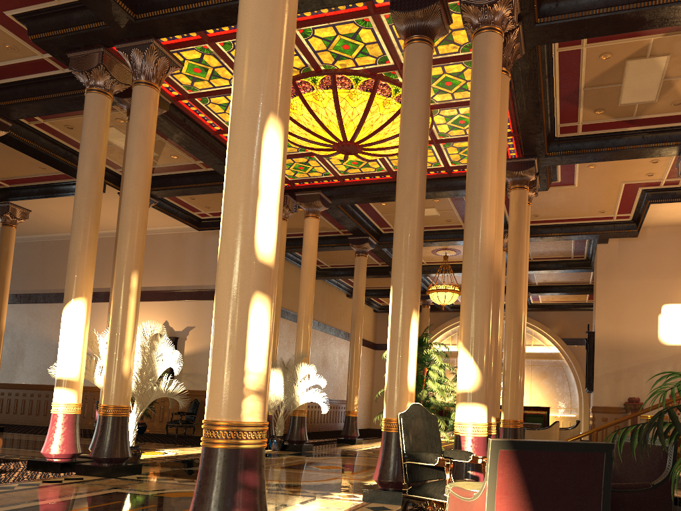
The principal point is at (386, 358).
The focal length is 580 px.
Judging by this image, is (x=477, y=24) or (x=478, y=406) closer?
(x=478, y=406)

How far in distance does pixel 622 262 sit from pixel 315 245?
8.63 meters

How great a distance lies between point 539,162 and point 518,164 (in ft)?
1.58

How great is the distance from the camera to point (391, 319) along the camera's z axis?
6593mm

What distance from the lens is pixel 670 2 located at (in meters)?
6.81

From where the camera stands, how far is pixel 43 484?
6585 millimetres

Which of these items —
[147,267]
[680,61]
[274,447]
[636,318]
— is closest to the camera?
[680,61]

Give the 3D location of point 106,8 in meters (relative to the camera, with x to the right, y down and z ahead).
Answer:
(-3.59, -4.41, 7.30)

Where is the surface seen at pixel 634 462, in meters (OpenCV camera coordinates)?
(1.68, 0.70, 3.90)

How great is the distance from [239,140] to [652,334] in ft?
48.4

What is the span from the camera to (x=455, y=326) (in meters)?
28.5

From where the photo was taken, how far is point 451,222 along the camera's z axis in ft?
52.2

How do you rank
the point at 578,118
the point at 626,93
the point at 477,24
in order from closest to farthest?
1. the point at 477,24
2. the point at 626,93
3. the point at 578,118

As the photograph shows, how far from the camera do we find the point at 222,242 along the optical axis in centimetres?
331

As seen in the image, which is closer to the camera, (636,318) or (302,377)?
(302,377)

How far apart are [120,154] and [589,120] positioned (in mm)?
9546

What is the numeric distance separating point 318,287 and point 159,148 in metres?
11.2

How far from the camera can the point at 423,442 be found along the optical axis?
4877mm

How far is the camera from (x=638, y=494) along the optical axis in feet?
11.5

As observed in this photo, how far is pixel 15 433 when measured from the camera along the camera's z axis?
48.2 ft

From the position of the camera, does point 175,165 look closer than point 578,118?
No

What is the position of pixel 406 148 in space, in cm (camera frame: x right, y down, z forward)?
(21, -244, 671)

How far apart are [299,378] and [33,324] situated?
11814 millimetres
